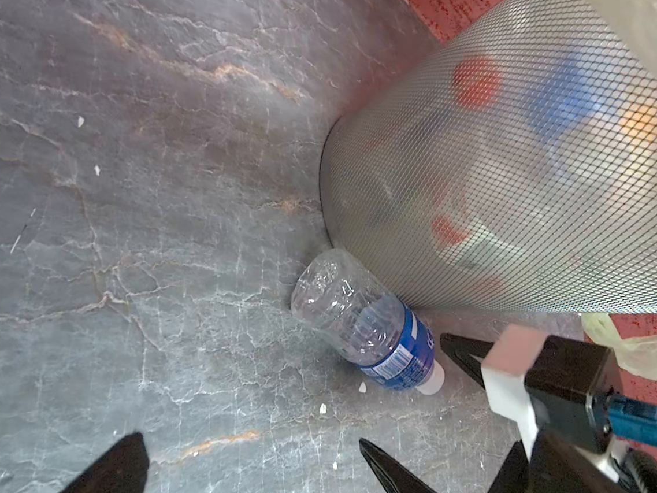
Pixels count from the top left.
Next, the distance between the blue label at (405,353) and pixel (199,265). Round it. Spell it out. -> Seventeen centimetres
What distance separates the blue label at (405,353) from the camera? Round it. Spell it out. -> Thirty-one centimetres
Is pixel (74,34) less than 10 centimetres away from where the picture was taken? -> No
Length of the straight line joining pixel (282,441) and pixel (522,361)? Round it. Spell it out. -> Twenty centimetres
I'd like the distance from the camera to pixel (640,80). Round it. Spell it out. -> Seventeen centimetres
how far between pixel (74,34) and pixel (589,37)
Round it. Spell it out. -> Thirty centimetres
